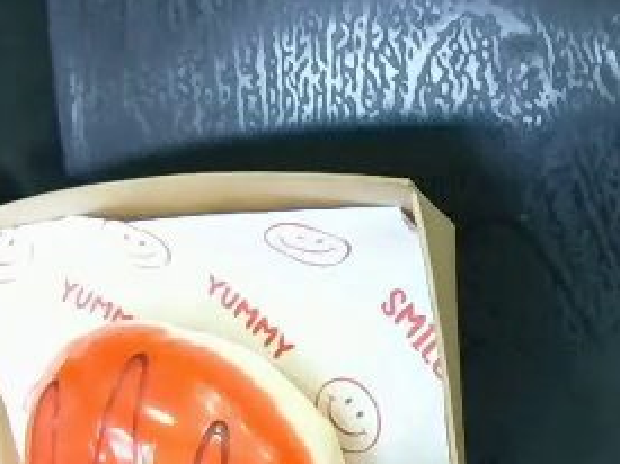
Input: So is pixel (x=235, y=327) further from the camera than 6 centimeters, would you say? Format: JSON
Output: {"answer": true}
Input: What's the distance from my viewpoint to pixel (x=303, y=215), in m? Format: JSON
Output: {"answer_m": 0.149}
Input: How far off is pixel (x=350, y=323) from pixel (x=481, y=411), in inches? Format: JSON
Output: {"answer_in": 2.7}
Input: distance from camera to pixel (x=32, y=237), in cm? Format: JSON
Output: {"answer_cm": 17.0}
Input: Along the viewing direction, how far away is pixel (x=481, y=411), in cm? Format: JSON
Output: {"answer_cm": 20.1}
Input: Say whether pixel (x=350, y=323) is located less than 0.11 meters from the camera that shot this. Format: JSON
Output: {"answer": false}
